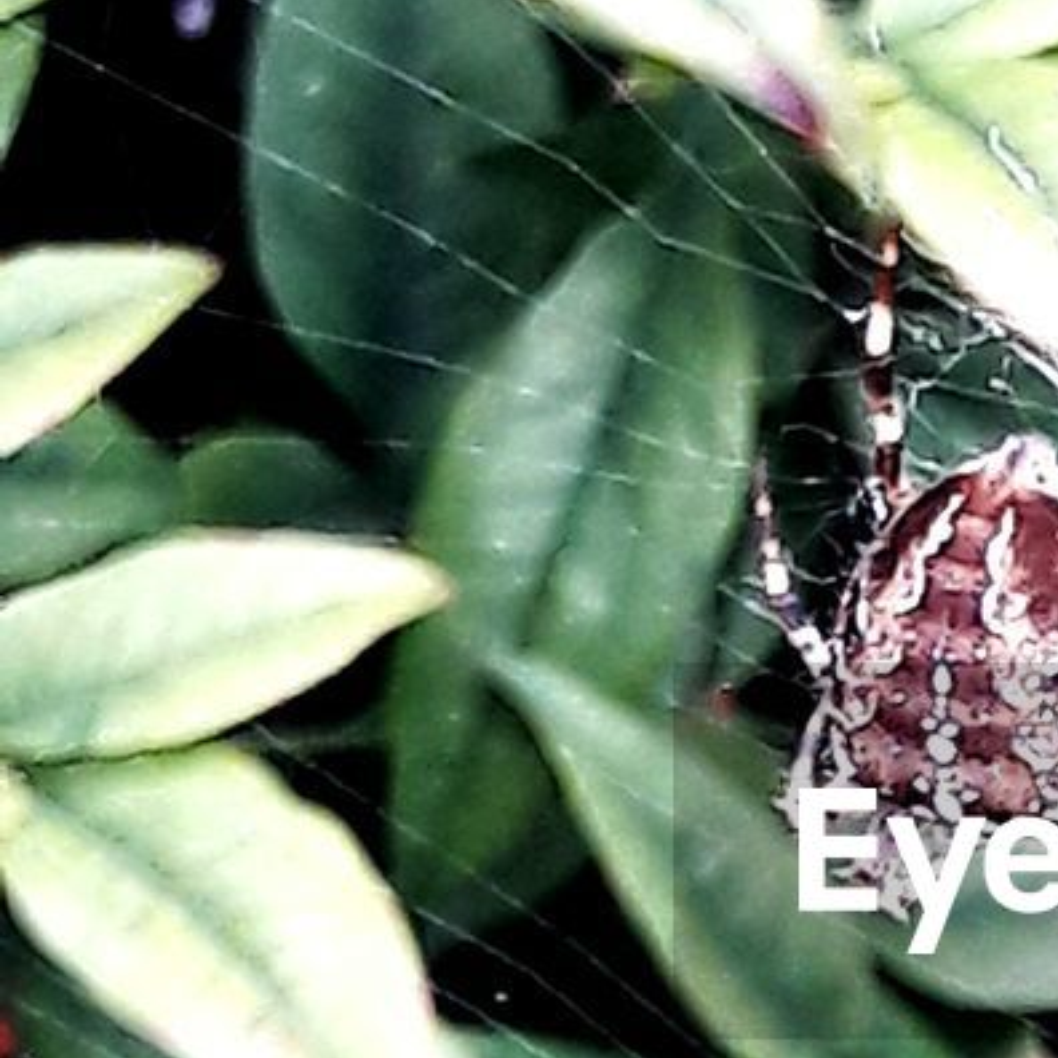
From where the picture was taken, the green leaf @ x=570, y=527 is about 0.176 m away.
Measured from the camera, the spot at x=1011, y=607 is 0.244 m away.
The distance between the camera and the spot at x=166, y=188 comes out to 0.179 m.
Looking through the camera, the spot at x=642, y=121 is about 0.176 m away.
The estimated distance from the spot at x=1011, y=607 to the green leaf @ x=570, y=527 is 0.070 m.
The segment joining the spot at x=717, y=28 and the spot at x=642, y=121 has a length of 0.020 m.
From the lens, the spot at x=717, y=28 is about 0.156 m away.
